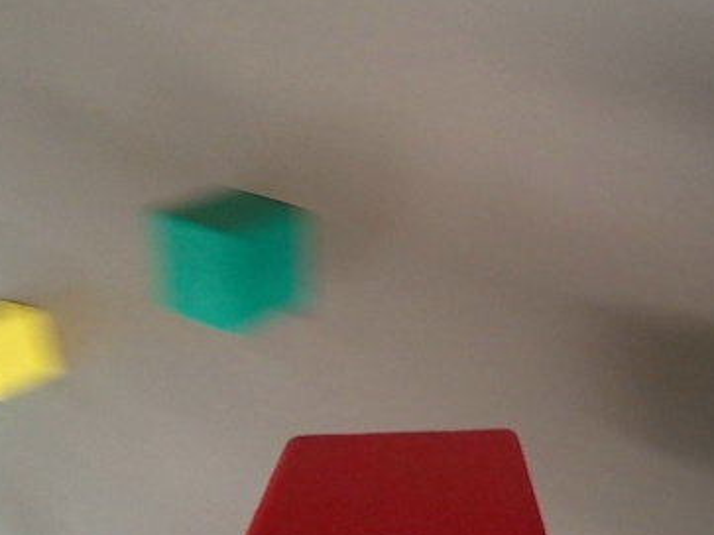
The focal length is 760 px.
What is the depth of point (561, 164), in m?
0.28
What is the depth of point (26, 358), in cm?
51.4
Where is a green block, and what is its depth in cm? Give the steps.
Location: (229, 248)
Edge pixels: (156, 260), (305, 260)
Size in pixels = 305 − 156 = 149 px
True size ≈ 6.7 cm
Distance = focal length × true size / size in pixels = 760 × 6.7 / 149 = 34.2 cm
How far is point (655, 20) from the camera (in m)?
0.25
